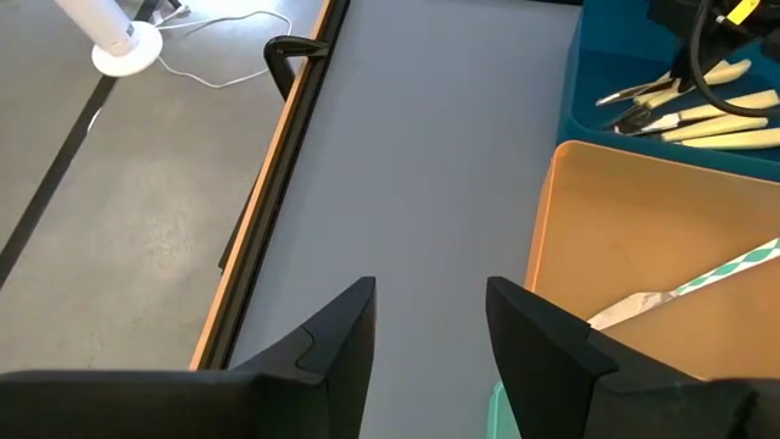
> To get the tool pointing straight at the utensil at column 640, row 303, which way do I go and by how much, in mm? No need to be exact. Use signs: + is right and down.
[+216, +136]
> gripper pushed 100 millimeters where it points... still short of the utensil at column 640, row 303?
Yes.
